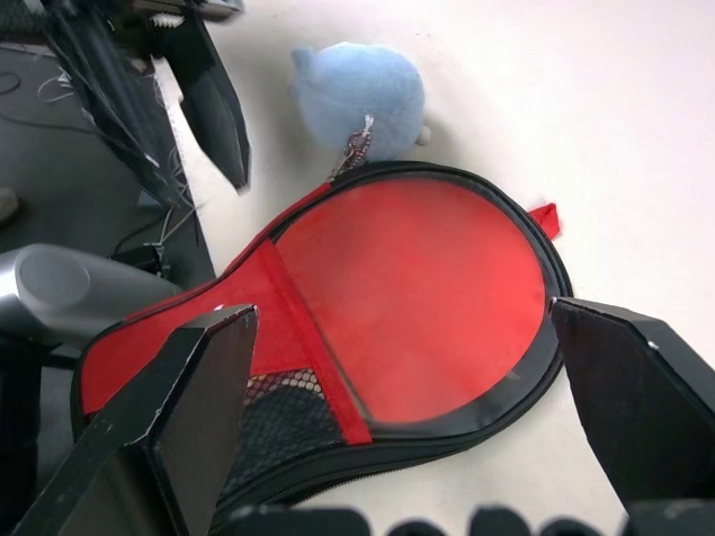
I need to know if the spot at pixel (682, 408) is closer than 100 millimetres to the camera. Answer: Yes.
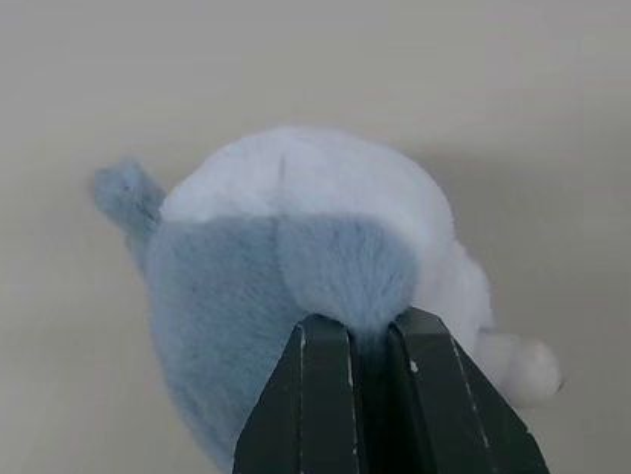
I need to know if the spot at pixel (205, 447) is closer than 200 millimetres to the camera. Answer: Yes.
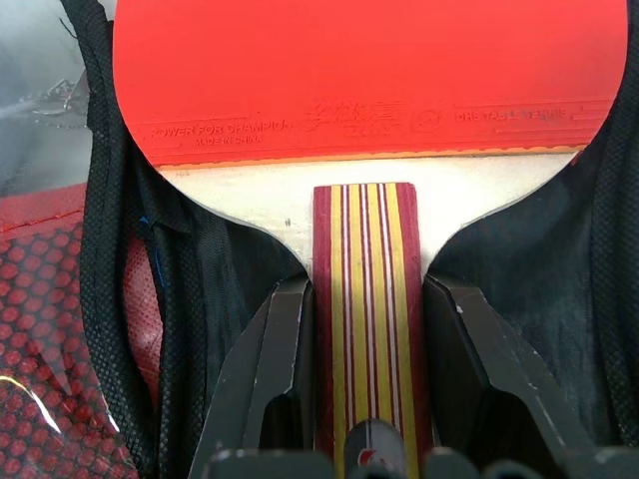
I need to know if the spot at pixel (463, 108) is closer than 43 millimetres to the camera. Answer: No.
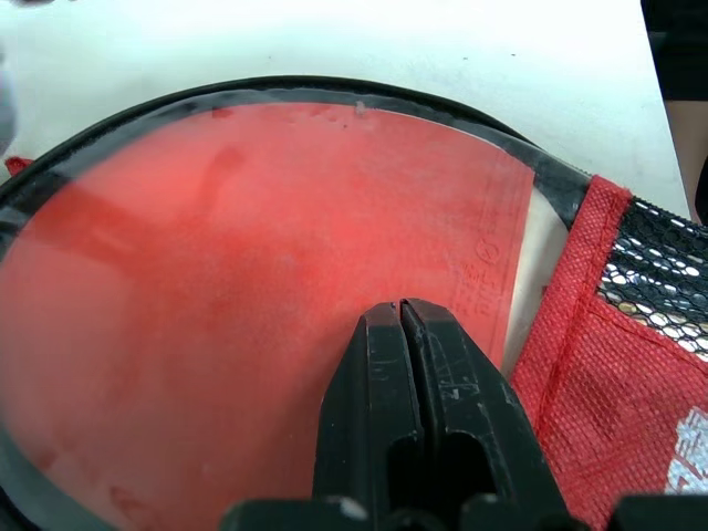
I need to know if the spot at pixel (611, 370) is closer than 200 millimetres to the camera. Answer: Yes.
